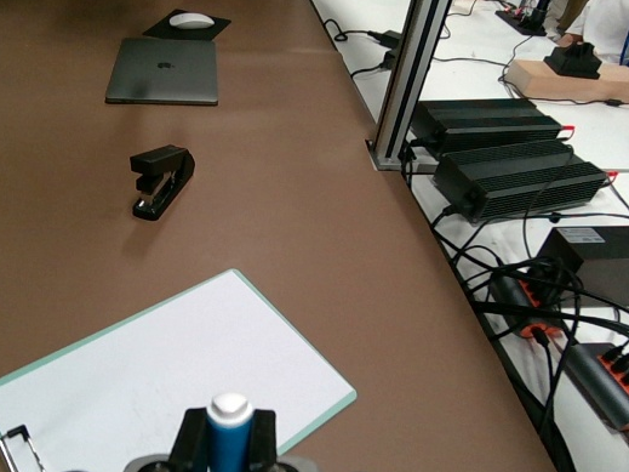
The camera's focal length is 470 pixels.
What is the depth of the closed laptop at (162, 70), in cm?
96.3
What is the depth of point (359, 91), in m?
1.015
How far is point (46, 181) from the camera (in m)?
0.691
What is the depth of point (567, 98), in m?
1.095
